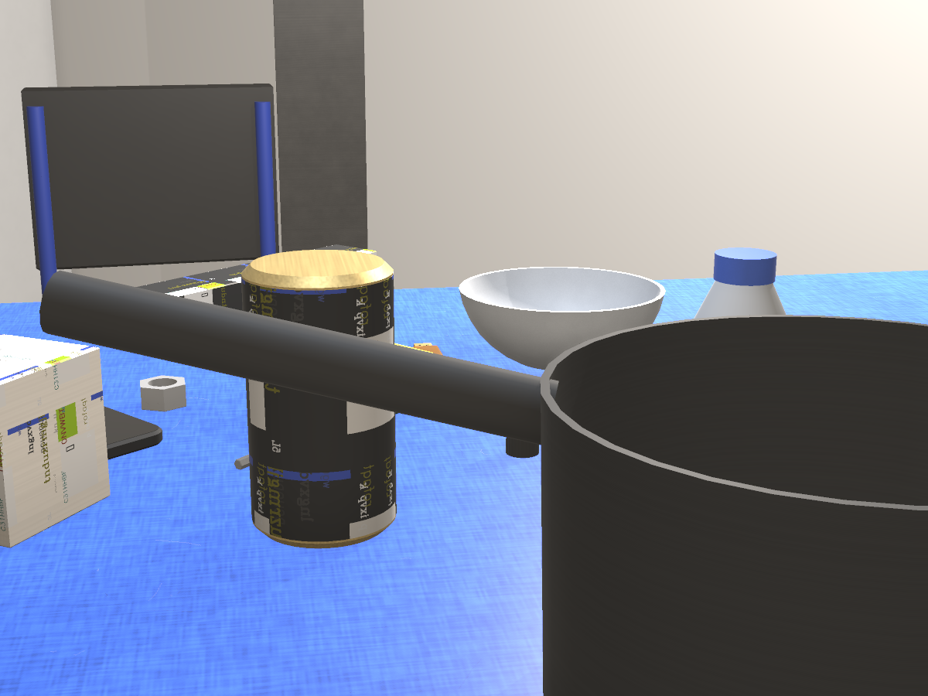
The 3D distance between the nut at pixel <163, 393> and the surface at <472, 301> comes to 20cm.
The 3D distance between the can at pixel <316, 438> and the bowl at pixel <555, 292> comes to 39cm.
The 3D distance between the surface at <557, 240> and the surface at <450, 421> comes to 306cm.
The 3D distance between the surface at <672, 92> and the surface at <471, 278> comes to 245cm.
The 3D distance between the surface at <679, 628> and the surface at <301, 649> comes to 18cm.
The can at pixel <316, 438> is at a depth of 56cm.
